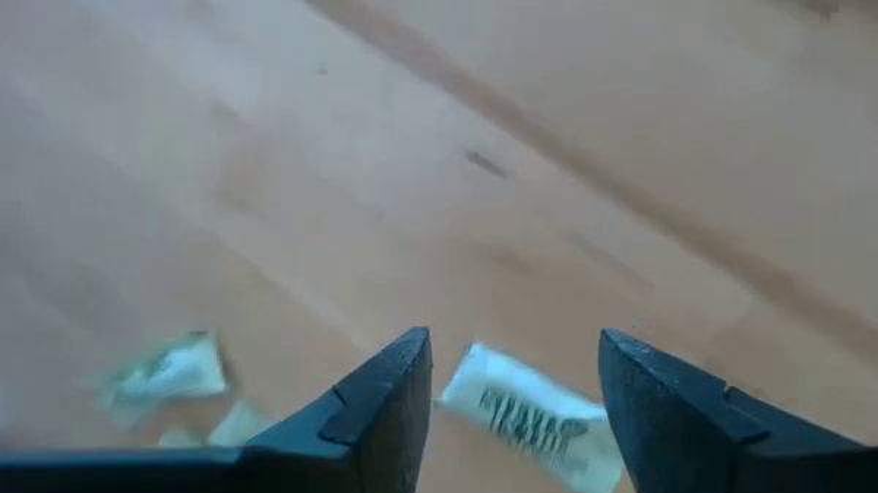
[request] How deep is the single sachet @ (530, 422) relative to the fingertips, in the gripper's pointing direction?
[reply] Around 1.0 in
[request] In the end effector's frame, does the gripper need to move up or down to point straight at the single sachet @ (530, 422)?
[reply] Down
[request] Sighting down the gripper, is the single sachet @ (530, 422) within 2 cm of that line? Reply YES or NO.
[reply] NO
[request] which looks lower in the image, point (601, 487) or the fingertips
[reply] Point (601, 487)
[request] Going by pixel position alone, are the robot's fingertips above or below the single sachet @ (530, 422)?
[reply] Above
